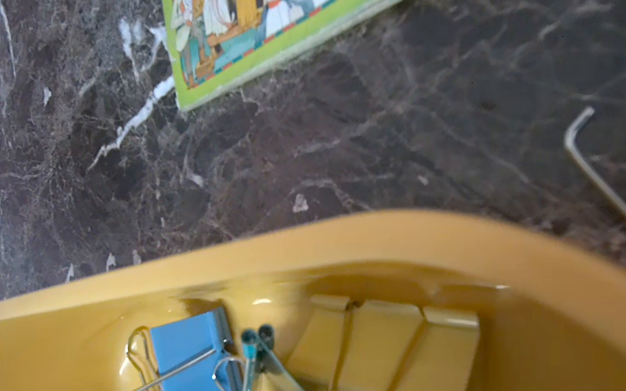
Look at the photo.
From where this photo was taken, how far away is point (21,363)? Around 171 millimeters.
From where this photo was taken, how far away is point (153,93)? Around 195 millimeters.
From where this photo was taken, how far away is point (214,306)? Around 168 millimeters.
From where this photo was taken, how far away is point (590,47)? Around 98 millimeters.
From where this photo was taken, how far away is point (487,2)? Around 111 millimeters.
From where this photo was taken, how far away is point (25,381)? Around 172 millimeters.
